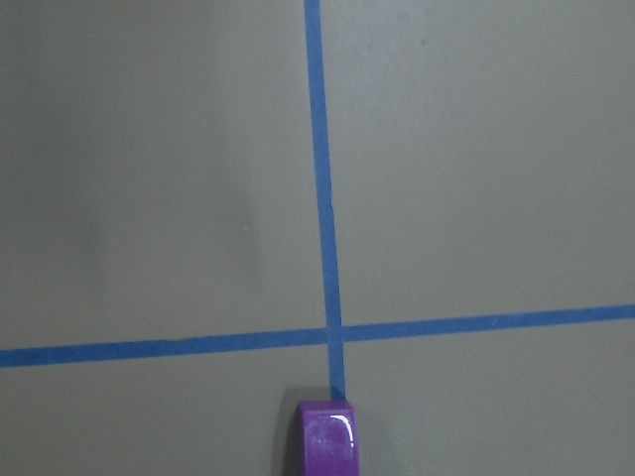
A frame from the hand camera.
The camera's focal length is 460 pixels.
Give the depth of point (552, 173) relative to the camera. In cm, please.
31.9

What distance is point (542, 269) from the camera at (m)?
0.314

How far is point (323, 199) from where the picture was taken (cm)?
29.3

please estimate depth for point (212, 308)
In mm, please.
279

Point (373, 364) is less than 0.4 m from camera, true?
yes

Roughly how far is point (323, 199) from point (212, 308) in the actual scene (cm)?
9.6

